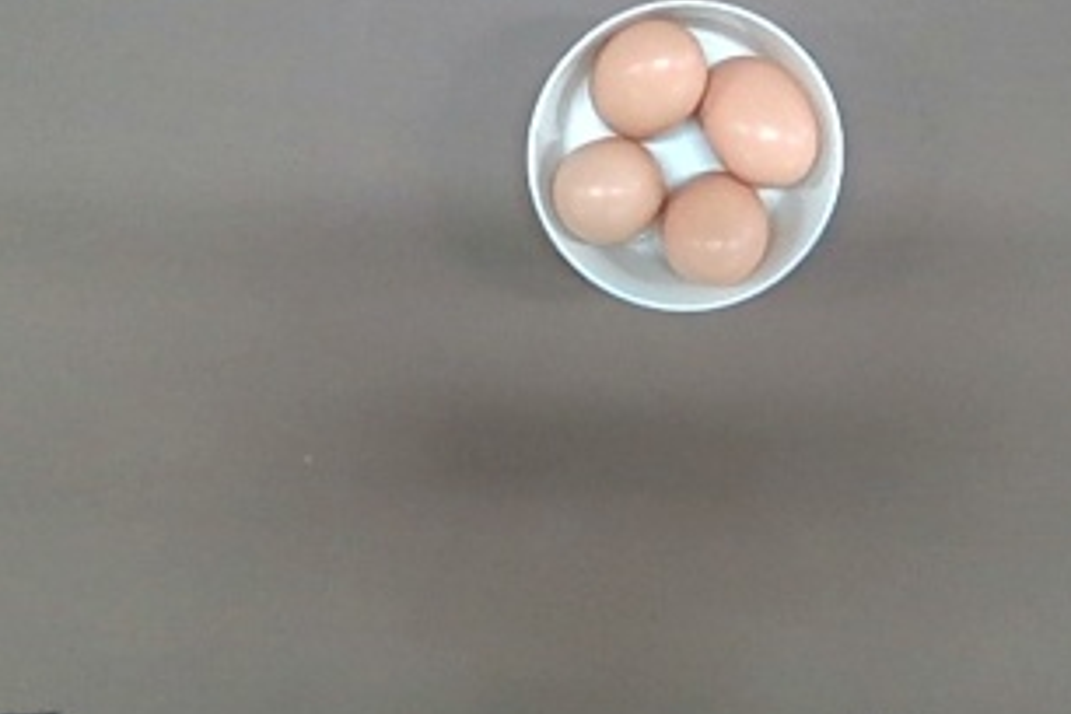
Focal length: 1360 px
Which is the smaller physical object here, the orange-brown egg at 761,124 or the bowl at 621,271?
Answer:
The orange-brown egg.
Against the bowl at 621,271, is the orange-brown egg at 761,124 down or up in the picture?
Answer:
Up.
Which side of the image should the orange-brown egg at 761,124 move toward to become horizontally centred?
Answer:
Left.
